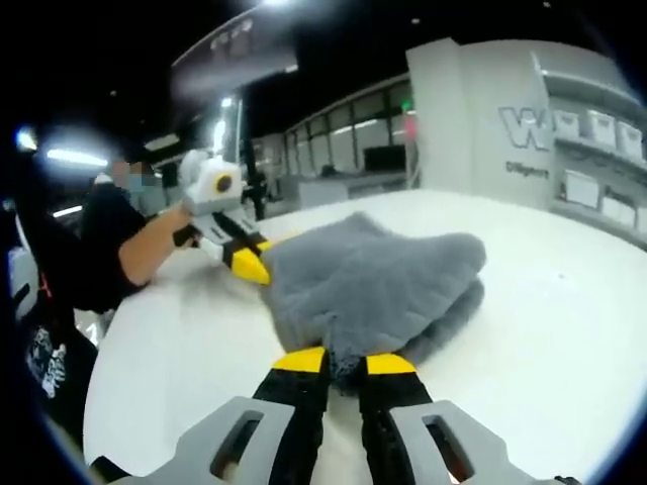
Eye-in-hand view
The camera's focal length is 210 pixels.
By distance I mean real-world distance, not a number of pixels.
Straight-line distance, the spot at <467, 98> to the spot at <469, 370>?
approx. 2.92 meters
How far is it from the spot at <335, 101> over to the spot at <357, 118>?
approx. 0.82 meters
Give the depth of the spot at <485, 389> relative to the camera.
approx. 0.10 meters
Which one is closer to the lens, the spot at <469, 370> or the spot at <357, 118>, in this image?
the spot at <469, 370>
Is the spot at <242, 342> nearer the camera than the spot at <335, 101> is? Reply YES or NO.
YES
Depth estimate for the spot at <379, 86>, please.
approx. 3.11 meters
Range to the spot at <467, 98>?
approx. 1.74 meters
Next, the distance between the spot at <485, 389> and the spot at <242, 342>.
approx. 0.21 meters
